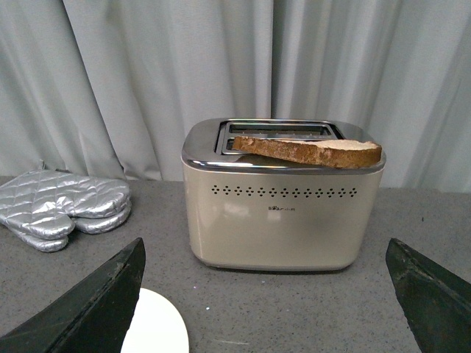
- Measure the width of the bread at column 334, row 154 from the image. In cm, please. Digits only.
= 2.0
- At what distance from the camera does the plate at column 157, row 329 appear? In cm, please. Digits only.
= 34.2
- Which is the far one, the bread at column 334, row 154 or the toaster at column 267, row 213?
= toaster
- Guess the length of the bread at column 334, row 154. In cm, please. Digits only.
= 14.0
